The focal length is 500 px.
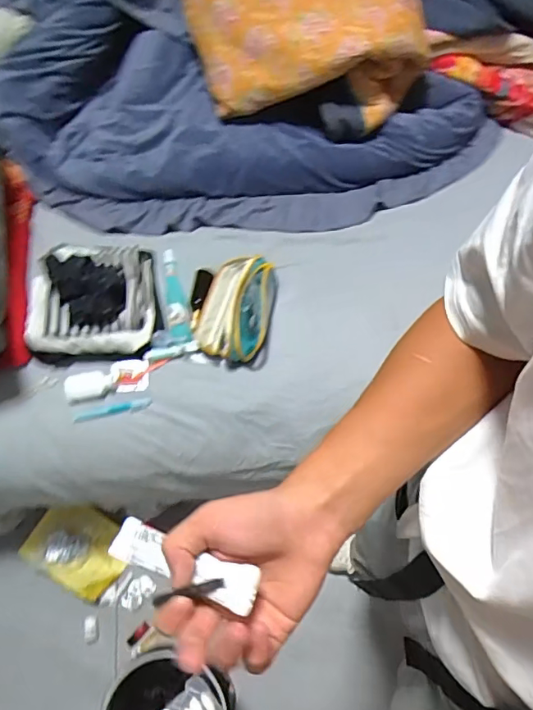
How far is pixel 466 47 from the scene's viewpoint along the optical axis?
1.232 meters

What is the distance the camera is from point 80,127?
4.172ft

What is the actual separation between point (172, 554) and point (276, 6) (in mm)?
1146

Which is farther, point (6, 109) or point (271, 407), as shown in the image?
point (6, 109)

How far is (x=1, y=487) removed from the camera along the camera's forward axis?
39.73 inches

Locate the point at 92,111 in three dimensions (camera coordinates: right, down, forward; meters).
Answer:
(-0.437, -0.612, 1.260)

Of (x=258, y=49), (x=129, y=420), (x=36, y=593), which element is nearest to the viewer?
(x=129, y=420)

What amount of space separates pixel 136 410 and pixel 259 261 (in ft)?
1.293

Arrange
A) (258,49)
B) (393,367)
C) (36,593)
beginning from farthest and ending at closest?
(36,593)
(258,49)
(393,367)

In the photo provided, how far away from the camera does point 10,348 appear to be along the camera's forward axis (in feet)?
3.292

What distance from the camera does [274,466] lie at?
40.65 inches

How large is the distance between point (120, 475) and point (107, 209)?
24.53 inches

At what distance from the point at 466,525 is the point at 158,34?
1.333 m

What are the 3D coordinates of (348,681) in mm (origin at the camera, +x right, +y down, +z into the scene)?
(191, 767, 1179)

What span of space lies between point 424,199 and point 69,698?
1.490 meters

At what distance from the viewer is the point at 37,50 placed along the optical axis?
1200 mm

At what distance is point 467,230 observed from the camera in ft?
3.978

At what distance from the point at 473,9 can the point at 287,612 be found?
5.042 ft

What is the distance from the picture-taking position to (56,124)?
4.077 ft

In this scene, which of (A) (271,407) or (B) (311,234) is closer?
(A) (271,407)

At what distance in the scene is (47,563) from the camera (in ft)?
4.347

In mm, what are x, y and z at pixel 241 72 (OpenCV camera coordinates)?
(-56, -628, 1117)

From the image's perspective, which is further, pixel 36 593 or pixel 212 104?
pixel 36 593
